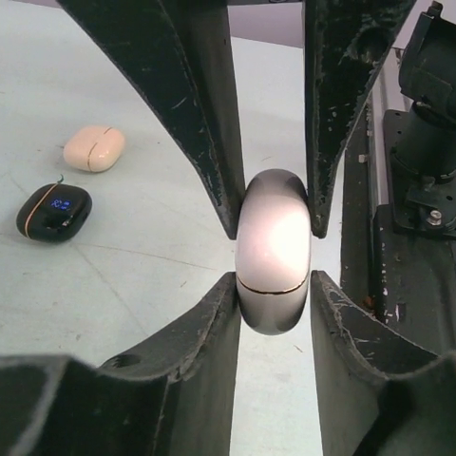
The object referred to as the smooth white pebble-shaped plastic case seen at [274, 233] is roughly 5 centimetres long.
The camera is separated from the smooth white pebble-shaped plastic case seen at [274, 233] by 12 centimetres.
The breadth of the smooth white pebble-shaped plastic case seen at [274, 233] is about 2 centimetres.
